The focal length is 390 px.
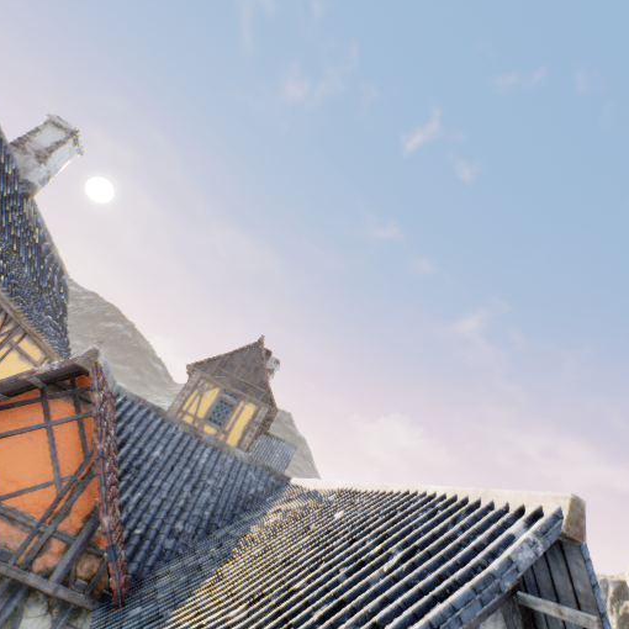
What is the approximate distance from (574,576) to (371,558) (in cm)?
167

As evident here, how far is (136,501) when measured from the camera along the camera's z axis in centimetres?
734

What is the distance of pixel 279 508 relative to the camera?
24.3 feet

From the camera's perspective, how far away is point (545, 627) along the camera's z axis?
311 centimetres

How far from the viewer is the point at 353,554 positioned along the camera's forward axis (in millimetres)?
3712

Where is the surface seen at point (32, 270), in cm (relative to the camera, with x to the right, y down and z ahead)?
(-776, -115, 1171)

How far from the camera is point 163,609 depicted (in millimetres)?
4570

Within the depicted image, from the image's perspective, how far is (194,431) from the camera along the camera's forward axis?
9.34m

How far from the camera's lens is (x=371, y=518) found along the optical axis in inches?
174

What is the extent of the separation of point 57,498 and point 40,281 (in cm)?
844

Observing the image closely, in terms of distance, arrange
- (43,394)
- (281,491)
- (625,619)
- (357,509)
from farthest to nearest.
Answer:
1. (625,619)
2. (281,491)
3. (43,394)
4. (357,509)

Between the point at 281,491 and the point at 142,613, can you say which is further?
the point at 281,491

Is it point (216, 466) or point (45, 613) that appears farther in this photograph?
point (216, 466)

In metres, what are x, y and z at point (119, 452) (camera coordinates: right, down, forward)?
(-3.83, 2.77, 8.02)

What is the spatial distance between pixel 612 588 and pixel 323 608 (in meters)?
41.9

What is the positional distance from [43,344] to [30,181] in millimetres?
4606

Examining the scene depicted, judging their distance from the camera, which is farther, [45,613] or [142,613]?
[45,613]

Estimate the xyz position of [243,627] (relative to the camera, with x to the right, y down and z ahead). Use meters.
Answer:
(-0.60, 2.74, 3.36)

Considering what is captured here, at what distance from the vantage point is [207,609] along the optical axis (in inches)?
161

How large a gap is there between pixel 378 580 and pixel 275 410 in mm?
16737

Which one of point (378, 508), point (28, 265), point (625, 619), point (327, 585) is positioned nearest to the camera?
point (327, 585)

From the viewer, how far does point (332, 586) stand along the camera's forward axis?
3346 millimetres

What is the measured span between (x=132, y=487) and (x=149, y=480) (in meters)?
0.36
